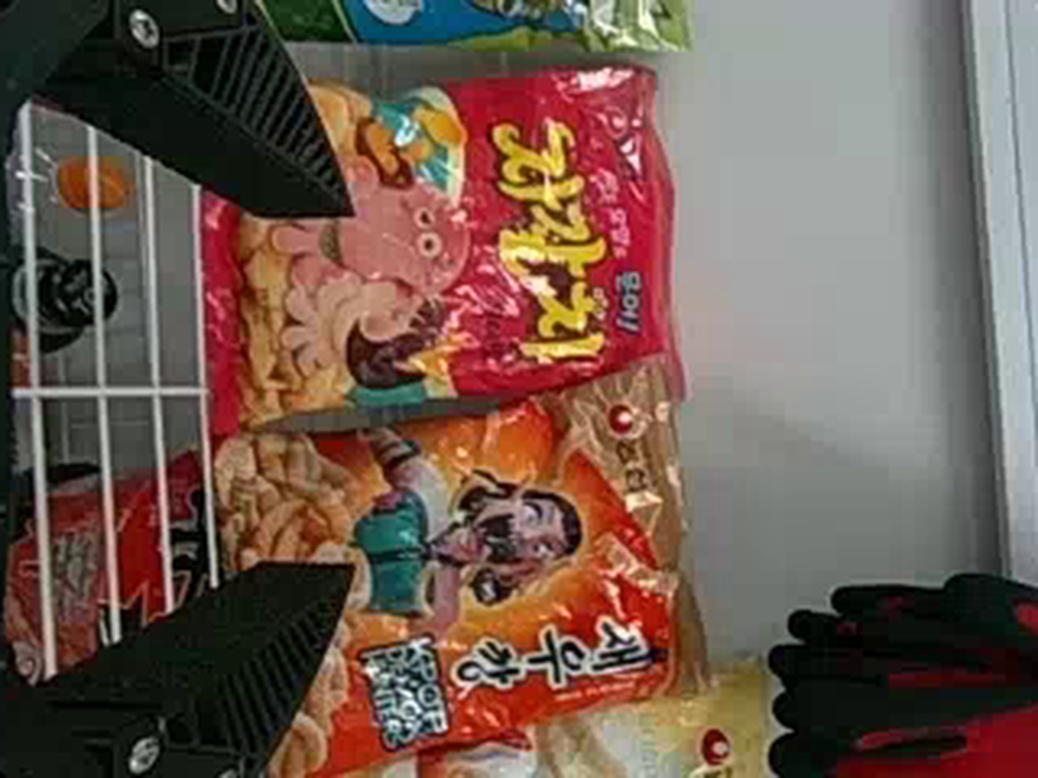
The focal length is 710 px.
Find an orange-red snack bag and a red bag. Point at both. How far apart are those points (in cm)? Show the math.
Orange-red snack bag: at (501, 513), depth ~ 32.7 cm
Red bag: at (478, 293), depth ~ 32.1 cm
Offset in the image plane ~ 10.2 cm
Depth offset = 32.7 - 32.1 = 0.6 cm
Total distance = sqrt(offset in the image plane**2 + depth offset**2) = sqrt(10.2**2 + 0.6**2) = 10.2 cm
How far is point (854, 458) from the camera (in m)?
0.374
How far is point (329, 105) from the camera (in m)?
0.299
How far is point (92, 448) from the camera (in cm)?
47.6
